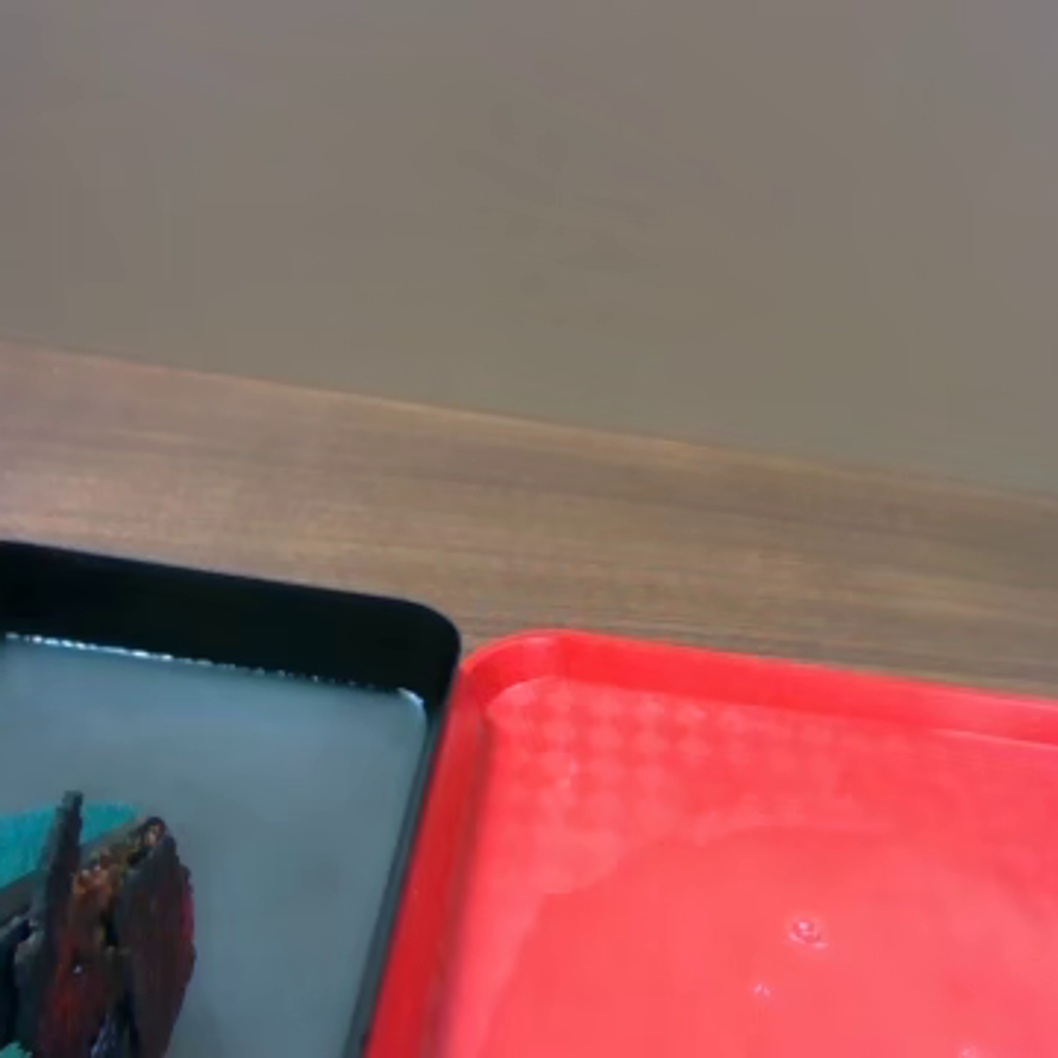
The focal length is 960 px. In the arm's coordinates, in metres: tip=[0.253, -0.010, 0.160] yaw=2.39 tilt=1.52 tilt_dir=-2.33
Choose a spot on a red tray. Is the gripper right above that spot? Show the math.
Red tray: at (771, 856)
Going straight down, the gripper lands: below the picture
Error right in the picture ≈ 0.072 m
Error up in the picture ≈ 0.165 m
Picture right, in the arm's axes = (cos(yaw), sin(yaw)) = (cos(2.39), sin(2.39)) = (-0.731, 0.683)
Picture up, in the arm's axes = (-sin(yaw), cos(yaw)) = (-0.683, -0.731)
Move = error right · picture right + error up · picture up = 0.072 · (-0.731, 0.683) + 0.165 · (-0.683, -0.731) = (-0.165, -0.071) m
New position = tip + move = (0.253, -0.010) + (-0.165, -0.071) = (0.088, -0.081) m
Length of the move = √((-0.165)² + (-0.071)²) = 0.180 m
Lined up (within 0.02 m)? 0.180 ≥ 0.02, so no
